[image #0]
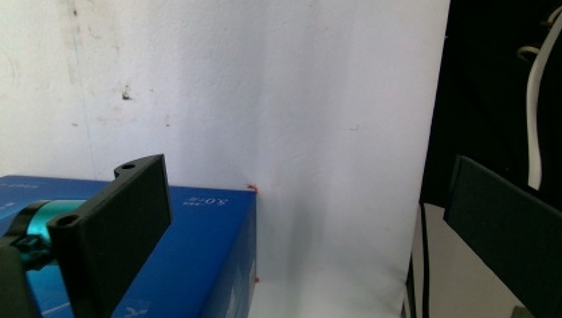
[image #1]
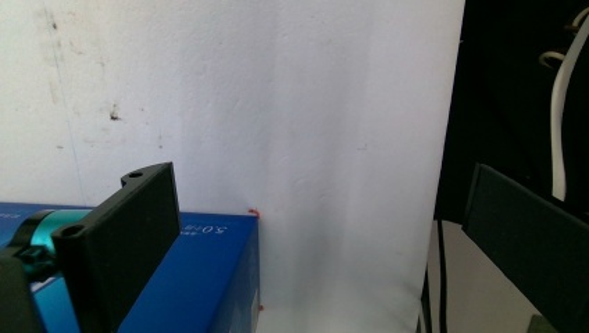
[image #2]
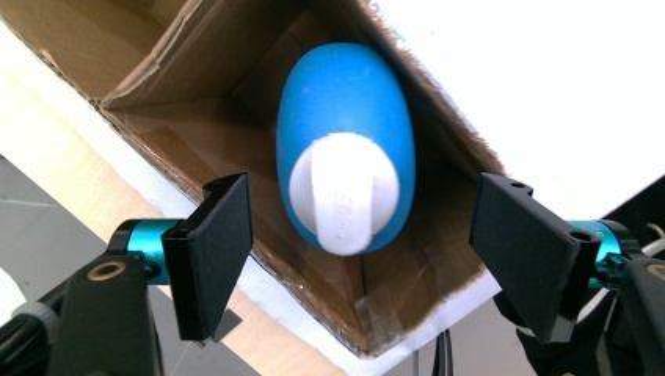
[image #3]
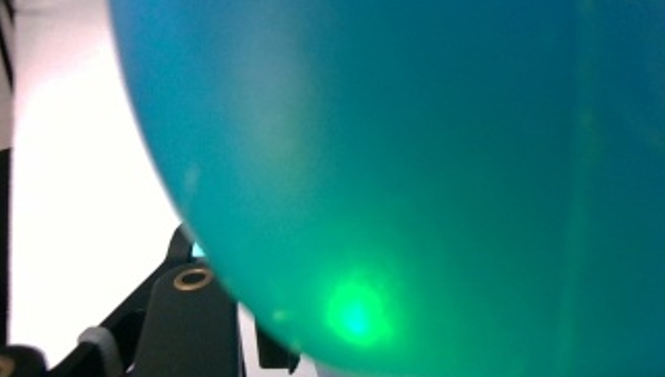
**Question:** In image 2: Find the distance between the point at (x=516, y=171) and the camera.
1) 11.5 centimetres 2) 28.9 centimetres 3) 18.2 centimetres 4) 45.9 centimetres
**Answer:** 2

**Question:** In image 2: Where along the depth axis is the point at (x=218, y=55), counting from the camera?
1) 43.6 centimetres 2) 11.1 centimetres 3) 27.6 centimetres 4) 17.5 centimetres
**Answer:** 4

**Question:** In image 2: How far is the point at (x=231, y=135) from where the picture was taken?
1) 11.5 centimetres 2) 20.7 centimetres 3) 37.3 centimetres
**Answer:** 2

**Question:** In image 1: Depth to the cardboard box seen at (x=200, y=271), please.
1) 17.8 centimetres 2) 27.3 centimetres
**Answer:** 1

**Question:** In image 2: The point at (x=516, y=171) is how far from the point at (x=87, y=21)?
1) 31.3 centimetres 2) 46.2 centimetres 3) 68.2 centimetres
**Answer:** 1

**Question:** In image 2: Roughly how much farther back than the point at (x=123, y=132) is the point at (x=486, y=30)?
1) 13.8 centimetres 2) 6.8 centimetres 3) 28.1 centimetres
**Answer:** 1

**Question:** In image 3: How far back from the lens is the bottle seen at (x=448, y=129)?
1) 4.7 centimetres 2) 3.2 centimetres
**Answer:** 1

